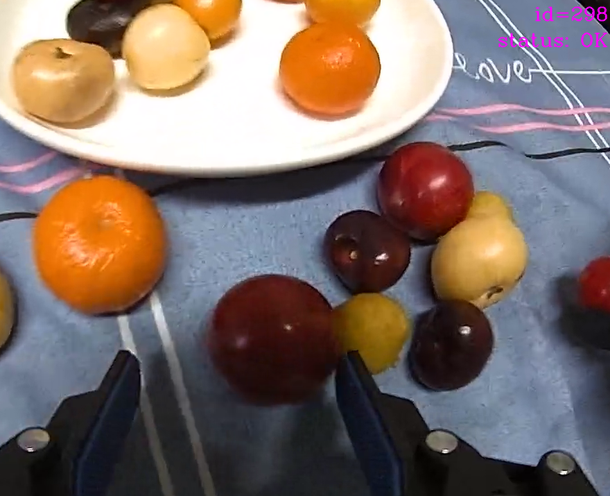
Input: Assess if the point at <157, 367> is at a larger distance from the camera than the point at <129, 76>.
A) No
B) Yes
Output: A) No
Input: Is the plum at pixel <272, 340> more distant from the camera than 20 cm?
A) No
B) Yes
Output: A) No
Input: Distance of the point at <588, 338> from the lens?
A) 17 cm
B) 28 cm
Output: A) 17 cm
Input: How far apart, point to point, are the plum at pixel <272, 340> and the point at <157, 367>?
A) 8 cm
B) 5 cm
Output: B) 5 cm
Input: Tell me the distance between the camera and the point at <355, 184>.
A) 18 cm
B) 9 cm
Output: A) 18 cm
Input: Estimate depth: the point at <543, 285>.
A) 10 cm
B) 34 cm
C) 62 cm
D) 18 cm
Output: D) 18 cm
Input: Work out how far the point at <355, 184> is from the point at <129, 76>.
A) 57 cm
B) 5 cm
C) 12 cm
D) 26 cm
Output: C) 12 cm
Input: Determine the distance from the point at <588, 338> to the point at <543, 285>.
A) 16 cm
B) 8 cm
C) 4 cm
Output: C) 4 cm
